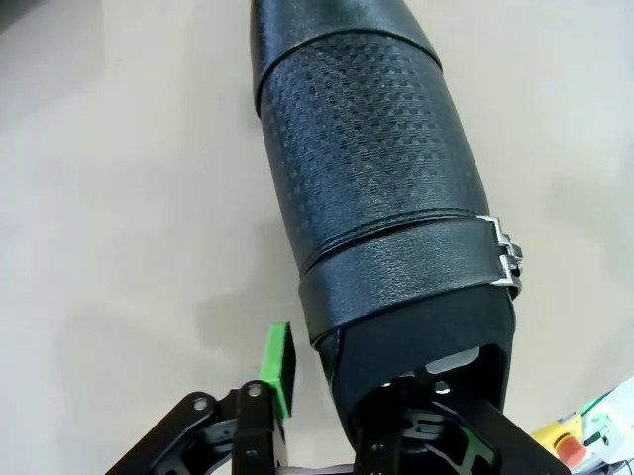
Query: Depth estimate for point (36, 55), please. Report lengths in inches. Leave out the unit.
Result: 5.6
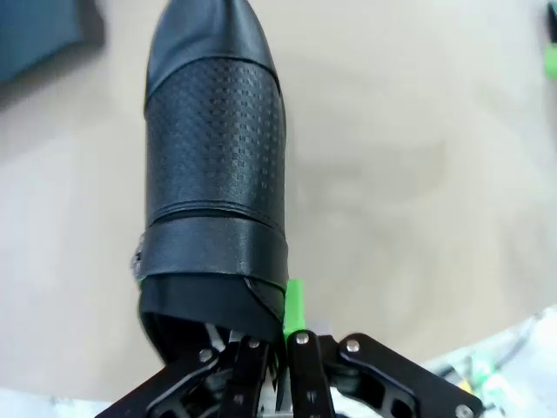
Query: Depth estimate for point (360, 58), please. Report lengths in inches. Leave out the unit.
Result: 11.2
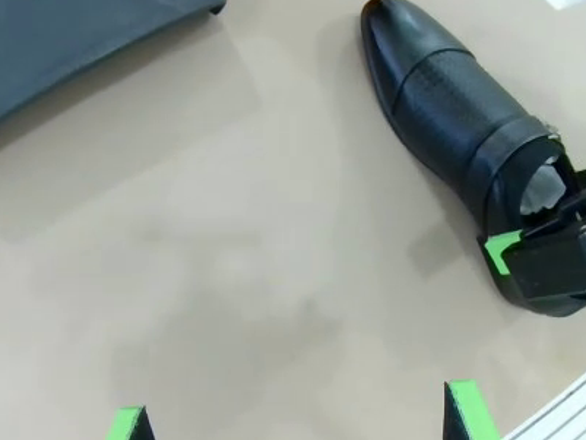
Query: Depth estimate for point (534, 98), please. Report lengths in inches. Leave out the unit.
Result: 16.6
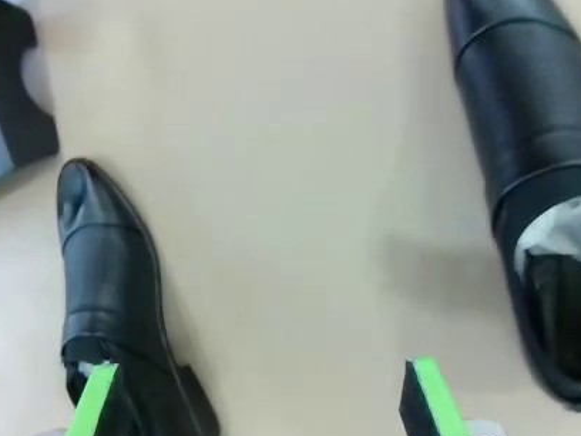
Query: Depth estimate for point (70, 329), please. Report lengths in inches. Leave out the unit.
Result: 13.8
